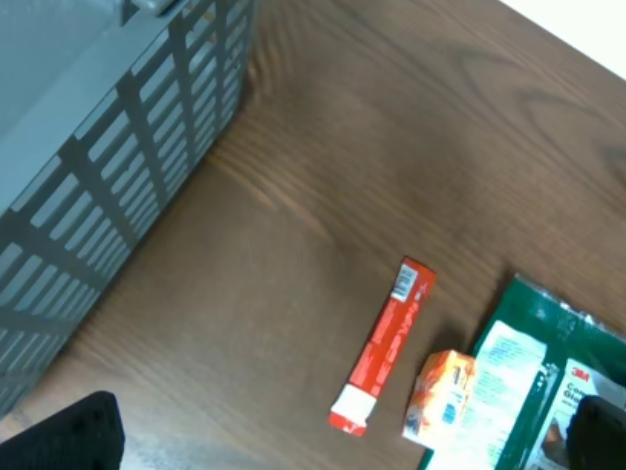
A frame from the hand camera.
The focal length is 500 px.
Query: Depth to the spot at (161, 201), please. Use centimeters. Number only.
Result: 38.1
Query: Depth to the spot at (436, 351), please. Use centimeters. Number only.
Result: 43.2
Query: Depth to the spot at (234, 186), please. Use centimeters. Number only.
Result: 45.3
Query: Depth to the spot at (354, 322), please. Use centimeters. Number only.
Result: 43.1
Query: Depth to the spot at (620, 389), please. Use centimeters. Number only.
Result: 39.6
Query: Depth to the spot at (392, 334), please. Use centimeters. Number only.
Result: 42.4
